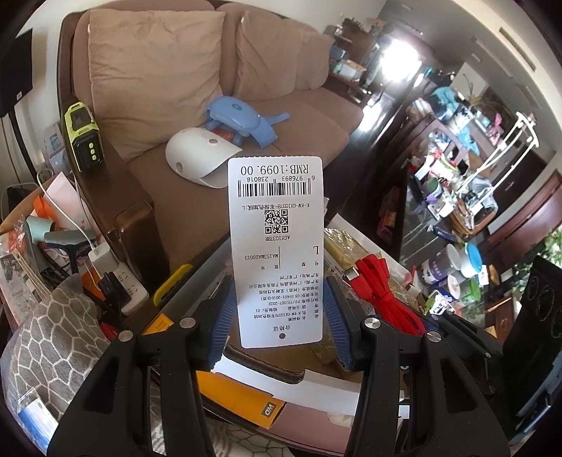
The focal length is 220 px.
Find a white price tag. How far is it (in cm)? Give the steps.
Position in the image: (276, 246)
Endpoints: (231, 253), (323, 250)
Size in pixels = sqrt((323 - 231)**2 + (253 - 250)**2) = 92 px
Physical size ~ 4.9 cm
Depth = focal length * physical size / size in pixels = 220 * 4.9 / 92 = 11.7 cm
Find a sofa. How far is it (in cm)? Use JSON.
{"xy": [183, 197], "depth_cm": 51.6}
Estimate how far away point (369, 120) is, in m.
2.77
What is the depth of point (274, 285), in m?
0.11
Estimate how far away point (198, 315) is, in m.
0.08
